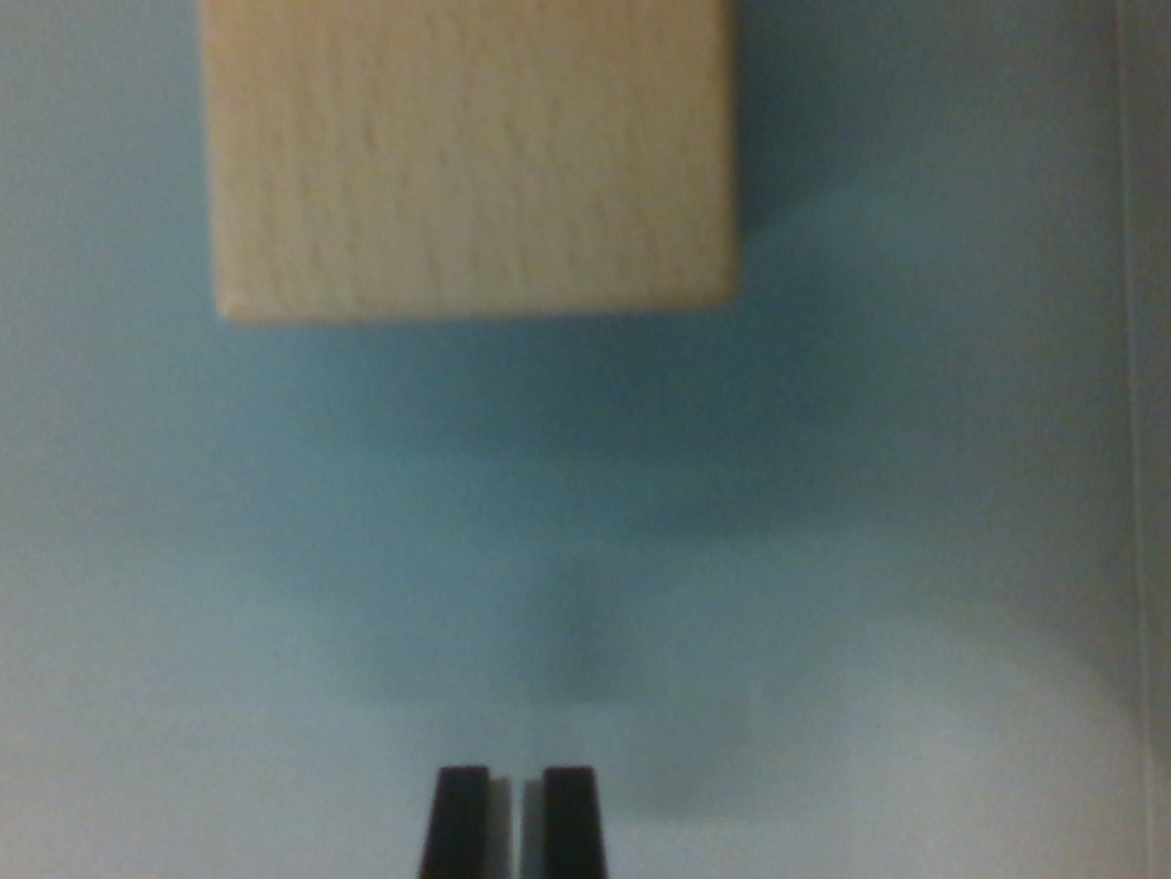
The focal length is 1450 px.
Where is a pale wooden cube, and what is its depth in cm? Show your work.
Location: (466, 43)
Endpoints: (202, 55), (731, 35)
Span in the image = √((731 - 202)² + (55 - 35)²) = 529 px
Actual span ≈ 4.3 cm
Depth = focal length × actual span / span in the image = 1450 × 4.3 / 529 = 11.8 cm
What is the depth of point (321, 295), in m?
0.12
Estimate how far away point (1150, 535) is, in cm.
16.4
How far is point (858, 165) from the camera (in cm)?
16.2
